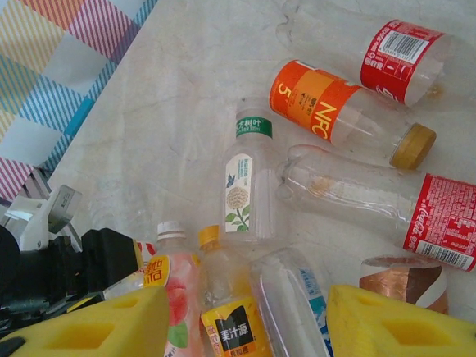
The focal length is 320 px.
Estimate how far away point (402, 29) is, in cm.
26.5
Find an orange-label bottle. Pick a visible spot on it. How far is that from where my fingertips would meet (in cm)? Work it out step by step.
Where the fingertips would meet: at (247, 302), depth ≈ 9.3 cm
Orange-label bottle: at (233, 325), depth ≈ 28.2 cm
Forward = object depth − fingertip depth = 28.2 − 9.3 = 18.9 cm
Right of the fingertips ≈ -0.9 cm
Down from the fingertips ≈ 9.2 cm
Distance = √(forward² + right² + down²) = √(18.9² + (-0.9)² + 9.2²) = 21.0 cm
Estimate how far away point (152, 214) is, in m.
0.445
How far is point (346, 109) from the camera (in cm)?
28.0
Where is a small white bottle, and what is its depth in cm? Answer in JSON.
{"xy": [251, 216], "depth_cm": 30.0}
